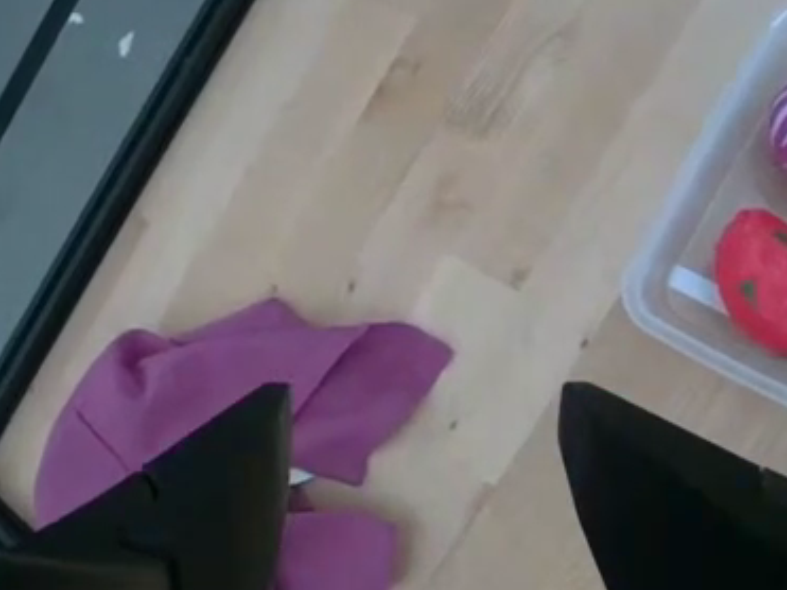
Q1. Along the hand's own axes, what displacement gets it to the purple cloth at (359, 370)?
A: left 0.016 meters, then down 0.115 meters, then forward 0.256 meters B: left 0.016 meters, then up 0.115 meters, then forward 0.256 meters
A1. A

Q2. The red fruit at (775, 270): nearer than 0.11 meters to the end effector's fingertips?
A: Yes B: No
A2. B

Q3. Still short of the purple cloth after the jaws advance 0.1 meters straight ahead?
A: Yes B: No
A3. A

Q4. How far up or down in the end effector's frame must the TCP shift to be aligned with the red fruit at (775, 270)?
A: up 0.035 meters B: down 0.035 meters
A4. B

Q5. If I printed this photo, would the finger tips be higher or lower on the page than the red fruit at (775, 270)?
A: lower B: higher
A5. A

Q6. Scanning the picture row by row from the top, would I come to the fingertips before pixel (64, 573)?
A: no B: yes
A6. B

